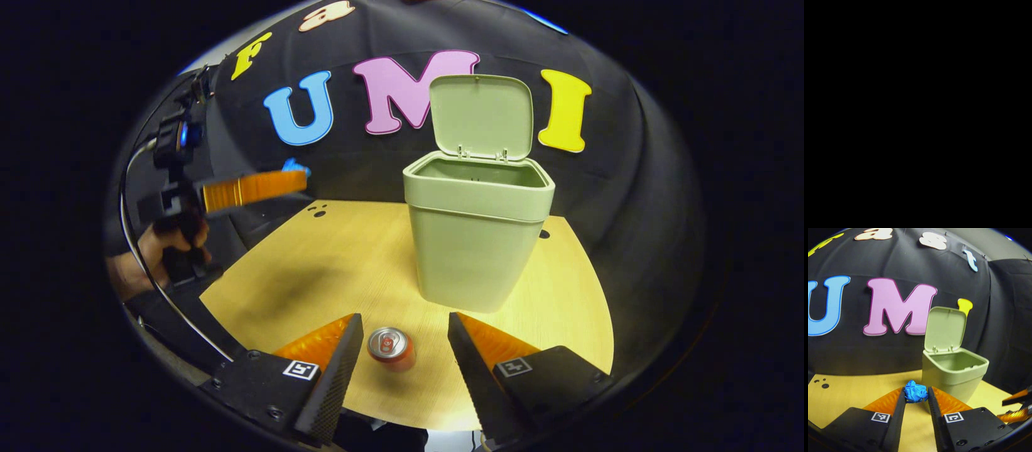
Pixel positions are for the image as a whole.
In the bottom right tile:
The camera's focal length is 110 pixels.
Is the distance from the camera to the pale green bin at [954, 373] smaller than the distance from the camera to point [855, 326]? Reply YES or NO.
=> YES
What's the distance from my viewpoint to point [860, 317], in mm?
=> Approx. 396 mm
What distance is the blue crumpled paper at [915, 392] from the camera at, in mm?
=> Approx. 117 mm
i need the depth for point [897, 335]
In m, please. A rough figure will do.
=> Approx. 0.52 m
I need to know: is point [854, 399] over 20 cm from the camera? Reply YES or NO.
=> YES
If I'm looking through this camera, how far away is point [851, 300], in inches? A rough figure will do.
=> Approx. 14 in
